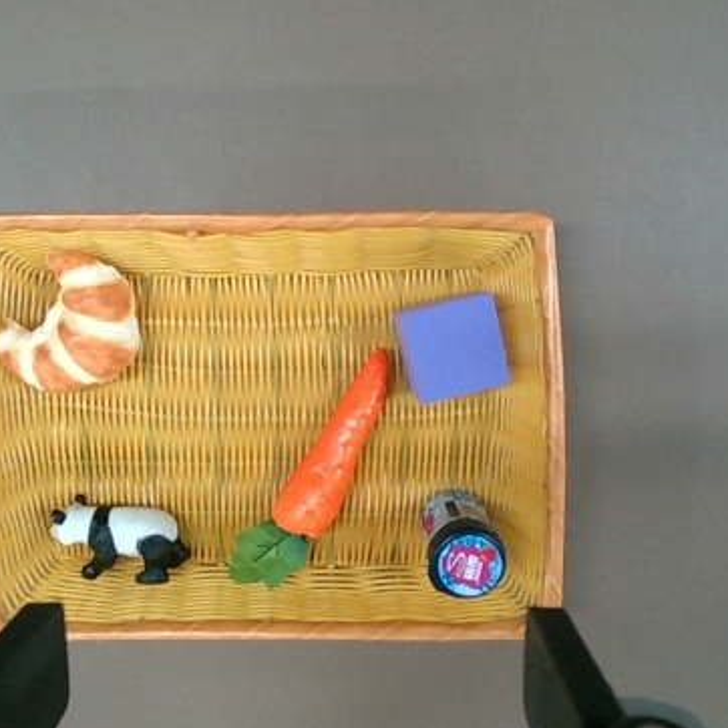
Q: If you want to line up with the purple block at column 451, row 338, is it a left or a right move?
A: right
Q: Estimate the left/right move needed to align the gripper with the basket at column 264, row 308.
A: left: 4.8 cm
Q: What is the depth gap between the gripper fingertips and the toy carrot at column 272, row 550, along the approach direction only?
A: 36.8 cm
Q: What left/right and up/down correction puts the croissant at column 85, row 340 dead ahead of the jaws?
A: left: 16.0 cm; up: 4.3 cm
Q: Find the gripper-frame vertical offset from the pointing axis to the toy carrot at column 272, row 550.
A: down: 10.3 cm
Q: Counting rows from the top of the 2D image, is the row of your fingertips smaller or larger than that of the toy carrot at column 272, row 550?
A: larger
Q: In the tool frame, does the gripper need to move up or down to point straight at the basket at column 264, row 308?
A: up
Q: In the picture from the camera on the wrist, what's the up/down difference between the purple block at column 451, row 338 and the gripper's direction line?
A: up: 4.5 cm
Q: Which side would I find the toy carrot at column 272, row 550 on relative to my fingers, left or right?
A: left
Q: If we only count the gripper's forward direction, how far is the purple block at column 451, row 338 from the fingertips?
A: 33.9 cm
